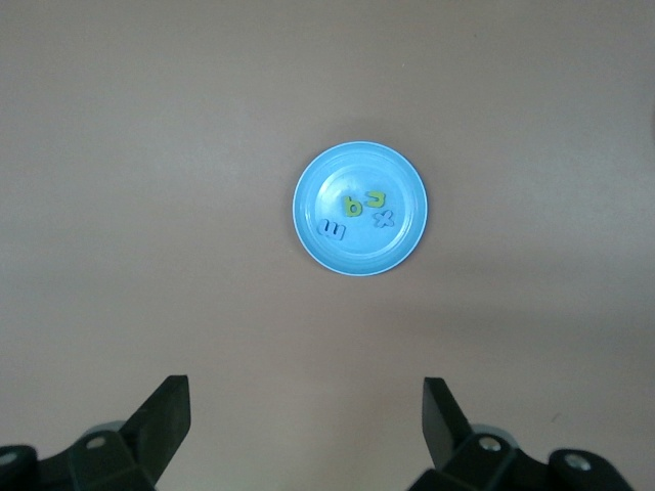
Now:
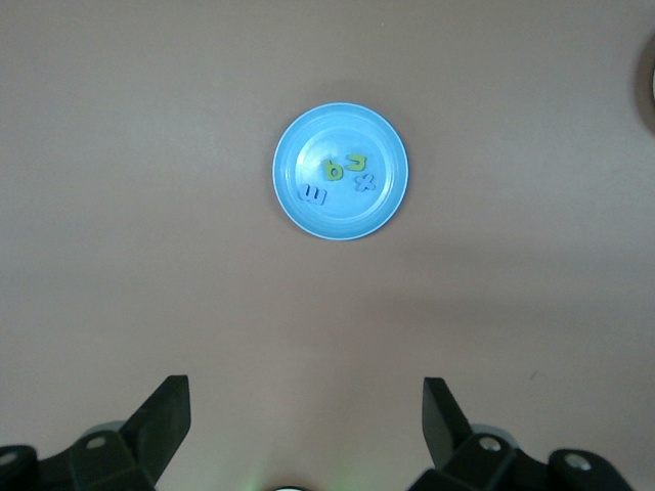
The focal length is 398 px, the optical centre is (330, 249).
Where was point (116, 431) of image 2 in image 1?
on the gripper
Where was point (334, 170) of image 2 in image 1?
[353, 206]
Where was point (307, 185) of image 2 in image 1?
[326, 220]
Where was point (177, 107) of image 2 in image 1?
[202, 142]
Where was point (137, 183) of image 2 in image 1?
[160, 214]
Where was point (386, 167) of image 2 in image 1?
[405, 204]
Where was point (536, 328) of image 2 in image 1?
[557, 371]
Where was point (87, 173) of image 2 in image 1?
[113, 203]
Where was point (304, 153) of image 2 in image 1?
[324, 189]
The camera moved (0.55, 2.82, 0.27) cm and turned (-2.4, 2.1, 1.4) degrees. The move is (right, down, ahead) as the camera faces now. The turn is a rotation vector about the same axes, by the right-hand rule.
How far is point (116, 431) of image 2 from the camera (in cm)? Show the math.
Same point in image 1: it moves with the camera, so can't triangulate
Estimated depth: about 11.3 cm
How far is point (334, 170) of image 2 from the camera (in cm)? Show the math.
Same point in image 1: (353, 206)
Lens distortion: small
With the camera's turn undone = (353, 206) rotated by (2.4, -2.1, -1.4) degrees = (337, 189)
Disparity in y = 189 - 170 = 19 px
Pixels from centre = 189 - 249 = -60 px
Depth = (focal length * move down - pixels from centre * move ahead) / disparity = (398 * 2.82 - (-60) * 0.27) / 19 = (1122.36 - (-16.2)) / 19 = 1138.56 / 19 = 59.9 cm
